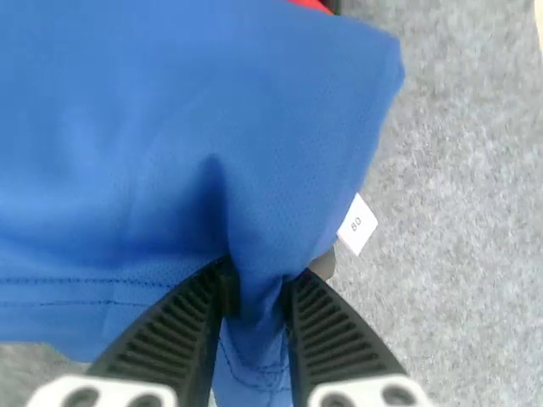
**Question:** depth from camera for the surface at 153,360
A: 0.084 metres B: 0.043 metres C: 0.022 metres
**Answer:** A

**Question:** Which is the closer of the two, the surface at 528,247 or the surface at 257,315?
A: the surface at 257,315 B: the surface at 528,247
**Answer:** A

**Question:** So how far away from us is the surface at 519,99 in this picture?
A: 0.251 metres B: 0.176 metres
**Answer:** A

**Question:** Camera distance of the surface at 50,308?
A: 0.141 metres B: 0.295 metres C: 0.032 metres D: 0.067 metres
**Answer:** A

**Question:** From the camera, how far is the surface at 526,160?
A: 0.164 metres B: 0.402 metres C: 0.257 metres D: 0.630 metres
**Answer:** C

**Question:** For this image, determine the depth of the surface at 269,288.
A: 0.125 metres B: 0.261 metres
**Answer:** A

